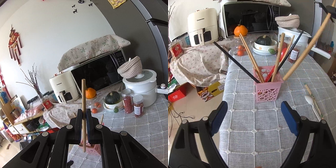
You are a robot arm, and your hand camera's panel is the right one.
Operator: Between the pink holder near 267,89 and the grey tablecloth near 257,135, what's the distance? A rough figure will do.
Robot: 139 mm
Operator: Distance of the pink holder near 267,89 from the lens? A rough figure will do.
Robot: 218 mm
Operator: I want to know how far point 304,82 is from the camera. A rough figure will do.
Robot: 318 mm
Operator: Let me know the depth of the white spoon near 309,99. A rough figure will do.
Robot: 241 mm
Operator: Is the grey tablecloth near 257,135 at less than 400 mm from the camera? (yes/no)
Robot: yes
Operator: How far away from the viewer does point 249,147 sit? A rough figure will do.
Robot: 167 mm
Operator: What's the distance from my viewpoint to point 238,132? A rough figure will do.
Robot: 199 mm
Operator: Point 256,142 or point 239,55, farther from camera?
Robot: point 239,55
